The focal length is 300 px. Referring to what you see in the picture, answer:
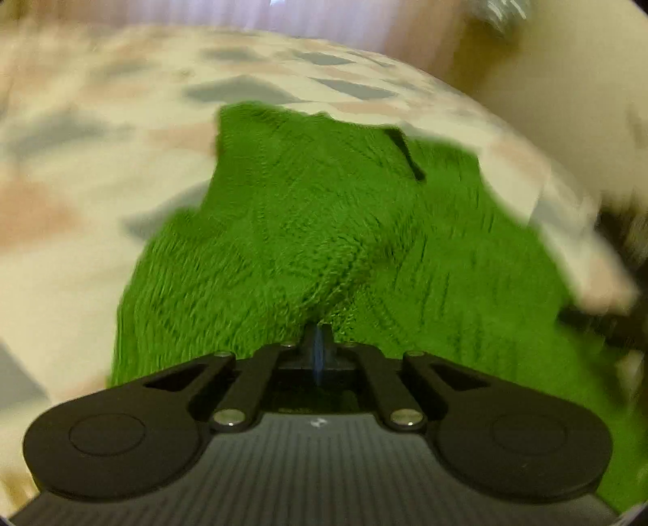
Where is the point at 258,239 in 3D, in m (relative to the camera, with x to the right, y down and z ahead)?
(-0.035, -0.010, 0.171)

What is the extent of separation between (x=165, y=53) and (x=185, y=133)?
402 mm

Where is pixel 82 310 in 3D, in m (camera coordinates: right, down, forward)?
(-0.122, 0.028, 0.117)

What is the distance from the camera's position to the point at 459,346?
150mm

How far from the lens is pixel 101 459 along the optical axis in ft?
0.12

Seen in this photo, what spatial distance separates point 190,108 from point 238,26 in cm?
140.4

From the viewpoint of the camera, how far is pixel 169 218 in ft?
0.53

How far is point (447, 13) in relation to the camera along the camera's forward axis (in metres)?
1.32

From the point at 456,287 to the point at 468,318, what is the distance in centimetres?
2.4

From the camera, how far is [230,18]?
3.748 feet

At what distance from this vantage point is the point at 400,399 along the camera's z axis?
6.7 cm

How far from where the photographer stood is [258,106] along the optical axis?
252mm

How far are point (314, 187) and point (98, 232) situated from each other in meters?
0.16

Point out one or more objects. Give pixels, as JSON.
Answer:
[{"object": "cream wall", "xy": [587, 81]}]

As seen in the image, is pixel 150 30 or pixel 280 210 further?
pixel 150 30

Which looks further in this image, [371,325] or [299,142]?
[299,142]

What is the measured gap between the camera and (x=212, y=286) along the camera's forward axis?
138 mm
